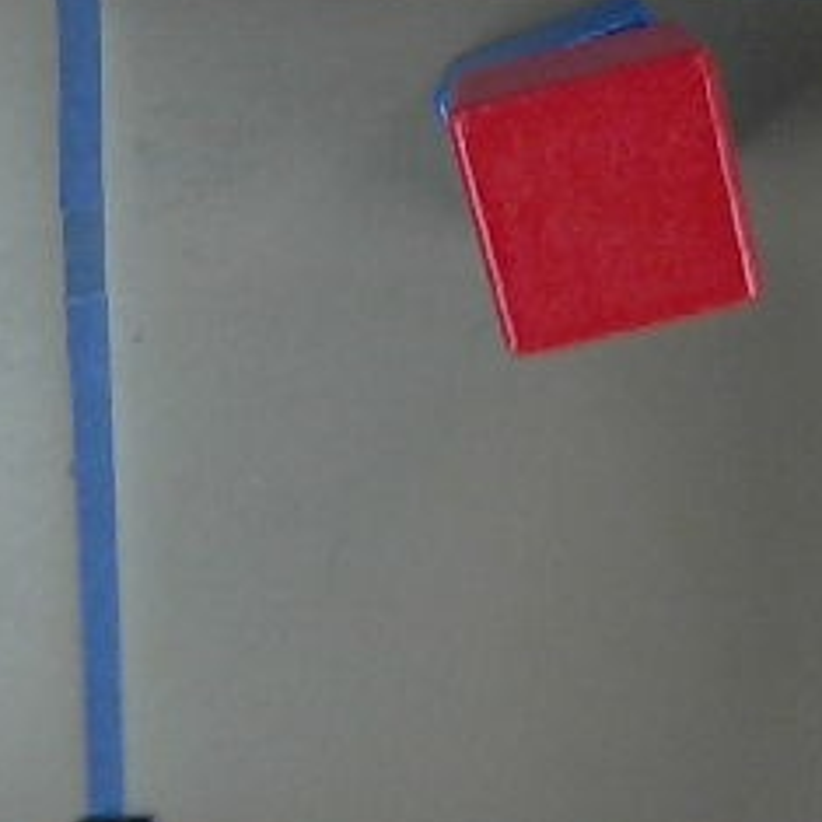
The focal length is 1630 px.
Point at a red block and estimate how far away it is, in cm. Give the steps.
Pixel: (592, 145)
Edge pixels: (570, 49), (639, 327)
Span in the image = sqrt((639 - 570)**2 + (327 - 49)**2) = 286 px
Actual span ~ 5.8 cm
Depth = focal length * actual span / span in the image = 1630 * 5.8 / 286 = 33.1 cm
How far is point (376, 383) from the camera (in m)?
0.407
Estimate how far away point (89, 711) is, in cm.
42.8
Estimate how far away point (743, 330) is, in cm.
40.5
